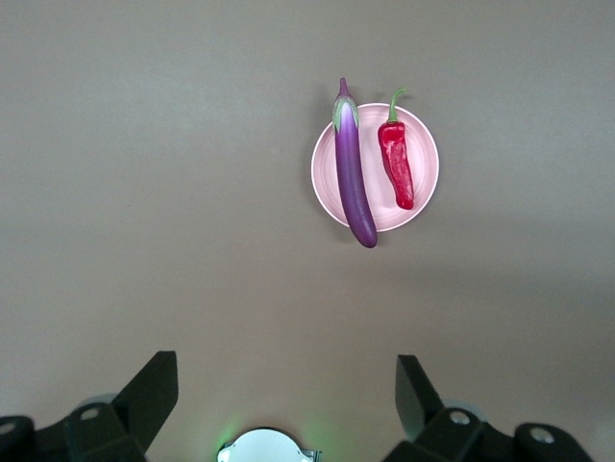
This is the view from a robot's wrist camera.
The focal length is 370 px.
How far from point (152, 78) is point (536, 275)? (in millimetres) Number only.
717
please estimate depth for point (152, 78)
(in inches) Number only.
23.0
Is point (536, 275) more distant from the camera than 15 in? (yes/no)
yes
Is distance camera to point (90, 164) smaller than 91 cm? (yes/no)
yes
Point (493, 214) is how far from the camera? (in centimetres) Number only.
61.8
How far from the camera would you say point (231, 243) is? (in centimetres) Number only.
64.0
